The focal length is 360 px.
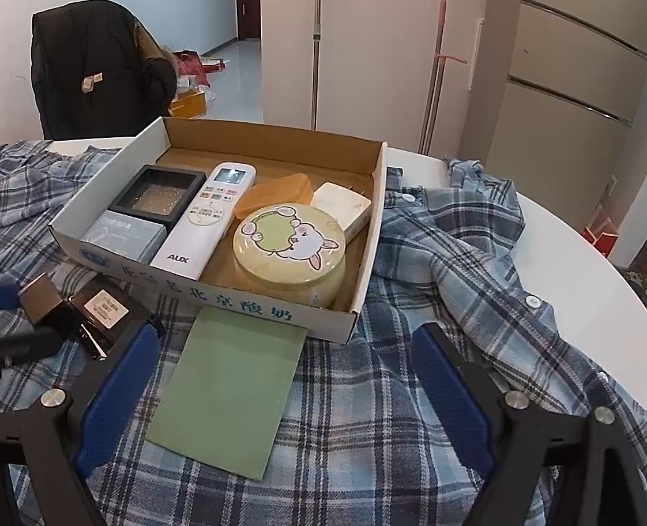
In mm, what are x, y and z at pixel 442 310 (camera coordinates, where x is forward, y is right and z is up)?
(246, 86, -35)

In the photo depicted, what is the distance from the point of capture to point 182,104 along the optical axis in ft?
6.29

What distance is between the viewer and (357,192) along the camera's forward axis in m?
0.32

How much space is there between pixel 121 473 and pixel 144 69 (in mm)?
1421

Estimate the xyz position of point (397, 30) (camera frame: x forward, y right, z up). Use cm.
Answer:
(120.4, 33.1, 93.2)

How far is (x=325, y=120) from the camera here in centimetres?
155.2

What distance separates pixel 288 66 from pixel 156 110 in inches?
24.17

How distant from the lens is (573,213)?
1.10 meters

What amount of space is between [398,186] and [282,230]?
0.548ft

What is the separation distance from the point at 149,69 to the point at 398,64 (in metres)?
1.02

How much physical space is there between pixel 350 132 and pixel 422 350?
62.94 inches

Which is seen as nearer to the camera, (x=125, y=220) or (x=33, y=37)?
(x=125, y=220)

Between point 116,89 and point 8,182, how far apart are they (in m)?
1.07

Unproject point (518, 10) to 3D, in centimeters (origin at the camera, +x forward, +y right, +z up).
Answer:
(71.1, 59.4, 69.2)

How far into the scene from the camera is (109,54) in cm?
100.4

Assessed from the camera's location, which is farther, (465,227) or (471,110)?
(471,110)

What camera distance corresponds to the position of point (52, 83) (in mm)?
975

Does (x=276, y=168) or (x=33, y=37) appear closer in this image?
(x=276, y=168)

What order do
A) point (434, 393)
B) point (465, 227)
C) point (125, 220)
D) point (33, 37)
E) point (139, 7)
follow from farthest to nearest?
point (139, 7) > point (33, 37) > point (465, 227) > point (125, 220) > point (434, 393)

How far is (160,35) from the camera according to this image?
2256 mm

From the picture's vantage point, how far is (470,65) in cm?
123.8

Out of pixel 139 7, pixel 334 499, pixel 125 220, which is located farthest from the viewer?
pixel 139 7

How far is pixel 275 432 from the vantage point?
0.582 ft
